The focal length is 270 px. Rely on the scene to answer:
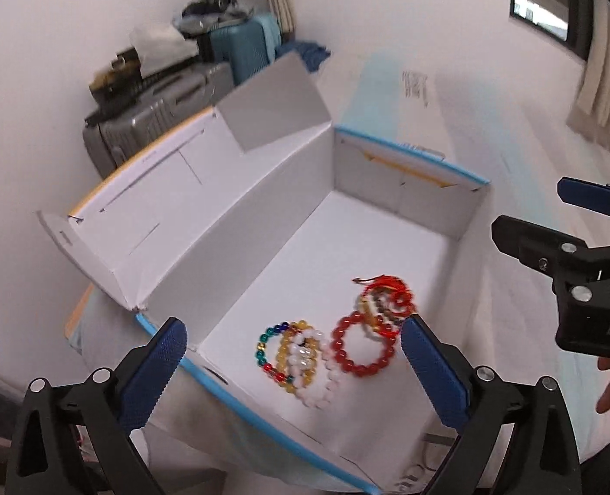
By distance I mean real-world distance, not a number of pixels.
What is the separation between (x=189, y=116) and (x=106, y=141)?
0.741 feet

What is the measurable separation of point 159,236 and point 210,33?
72.1 centimetres

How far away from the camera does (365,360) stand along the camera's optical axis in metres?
0.269

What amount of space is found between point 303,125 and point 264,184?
15.8 cm

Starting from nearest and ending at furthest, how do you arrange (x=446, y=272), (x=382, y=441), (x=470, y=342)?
1. (x=382, y=441)
2. (x=470, y=342)
3. (x=446, y=272)

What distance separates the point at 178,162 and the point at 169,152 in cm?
2.5

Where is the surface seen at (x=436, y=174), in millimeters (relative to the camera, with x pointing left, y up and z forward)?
(-171, 94, 307)

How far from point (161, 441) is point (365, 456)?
231 mm

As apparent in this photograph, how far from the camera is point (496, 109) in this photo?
2.441 feet

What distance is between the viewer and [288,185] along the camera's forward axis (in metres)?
0.318

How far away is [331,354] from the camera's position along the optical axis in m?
0.275

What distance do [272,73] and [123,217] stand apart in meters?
0.323

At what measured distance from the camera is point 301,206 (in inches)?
14.48

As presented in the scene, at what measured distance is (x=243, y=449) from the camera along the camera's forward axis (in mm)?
218

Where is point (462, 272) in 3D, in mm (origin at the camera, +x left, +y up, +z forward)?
(-185, -30, 274)

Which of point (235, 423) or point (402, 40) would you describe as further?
point (402, 40)

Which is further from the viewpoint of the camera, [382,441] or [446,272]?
[446,272]

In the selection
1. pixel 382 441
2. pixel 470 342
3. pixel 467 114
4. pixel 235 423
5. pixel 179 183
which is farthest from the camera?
pixel 467 114

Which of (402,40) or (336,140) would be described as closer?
(336,140)

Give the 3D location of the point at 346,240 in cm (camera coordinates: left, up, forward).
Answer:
(-5.8, 1.0, 37.2)

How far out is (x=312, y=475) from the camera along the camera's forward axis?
20.4 cm

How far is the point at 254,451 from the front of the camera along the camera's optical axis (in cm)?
21.7

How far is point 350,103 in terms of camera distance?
0.704 metres
